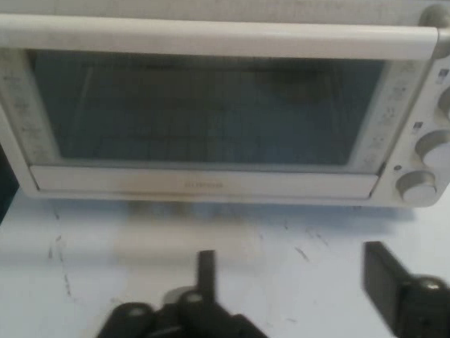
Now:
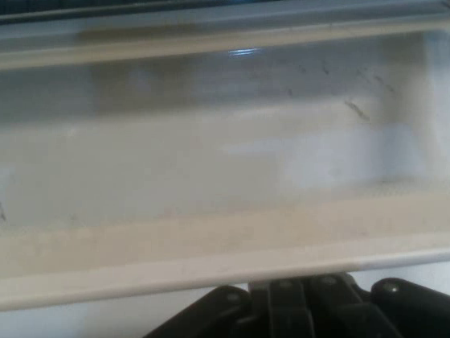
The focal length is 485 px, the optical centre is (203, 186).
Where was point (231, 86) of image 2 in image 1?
[224, 229]
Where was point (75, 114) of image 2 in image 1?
[124, 235]
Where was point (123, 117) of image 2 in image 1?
[153, 240]
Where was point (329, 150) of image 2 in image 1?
[281, 276]
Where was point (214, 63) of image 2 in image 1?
[215, 214]
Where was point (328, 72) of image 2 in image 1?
[286, 228]
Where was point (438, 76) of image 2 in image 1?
[357, 238]
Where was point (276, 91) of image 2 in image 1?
[252, 235]
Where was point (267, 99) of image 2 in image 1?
[246, 239]
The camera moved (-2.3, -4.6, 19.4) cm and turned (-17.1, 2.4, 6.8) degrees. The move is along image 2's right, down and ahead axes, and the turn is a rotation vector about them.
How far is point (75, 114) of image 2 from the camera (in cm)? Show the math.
Match in image 1: (124, 235)
Lens distortion: small
With the camera's turn undone = (124, 235) rotated by (17.1, -2.4, -6.8) degrees = (100, 100)
Parallax in x = 100 - 75 = 25 px
Pixels from centre = 100 - 203 = -103 px
Depth = (focal length * move right - pixels from centre * move ahead) / parallax = (485 * (-2.3) - (-103) * 19.4) / 25 = (-1115.5 - (-1998.2)) / 25 = 882.7 / 25 = 35.3 cm
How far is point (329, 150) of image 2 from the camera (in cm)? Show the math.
Match in image 1: (281, 276)
Lens distortion: small
With the camera's turn undone = (281, 276) rotated by (17.1, -2.4, -6.8) degrees = (261, 122)
Parallax in x = 261 - 329 = -68 px
Pixels from centre = 261 - 203 = 58 px
Depth = (focal length * move right - pixels from centre * move ahead) / parallax = (485 * (-2.3) - 58 * 19.4) / (-68) = (-1115.5 - 1125.2) / (-68) = -2240.7 / (-68) = 33.0 cm
